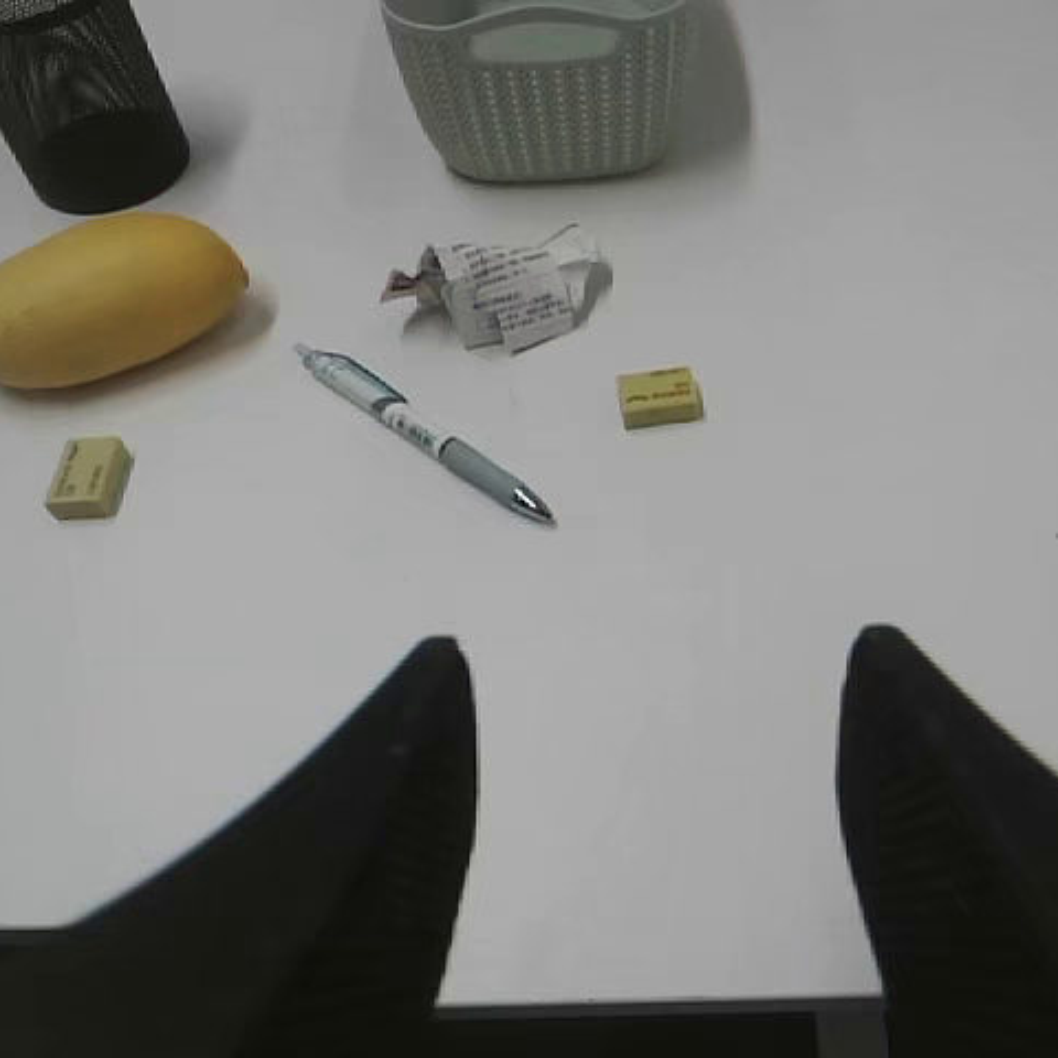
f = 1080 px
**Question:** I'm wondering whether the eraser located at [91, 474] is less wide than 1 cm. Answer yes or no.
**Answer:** no

